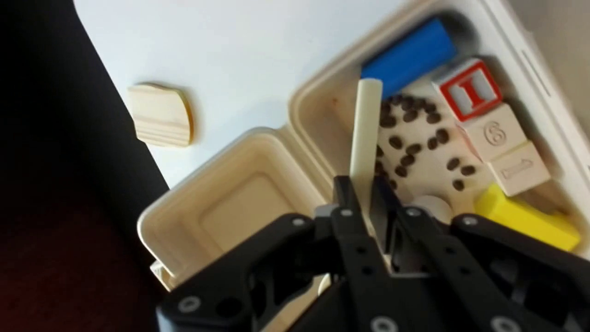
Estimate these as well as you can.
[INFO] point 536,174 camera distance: 0.232 meters
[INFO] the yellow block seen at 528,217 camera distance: 0.246 meters
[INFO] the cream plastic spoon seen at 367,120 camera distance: 0.161 meters
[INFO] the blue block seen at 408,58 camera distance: 0.225 meters
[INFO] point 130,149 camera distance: 0.760 meters
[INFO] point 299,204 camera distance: 0.304 meters
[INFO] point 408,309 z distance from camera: 0.082 meters
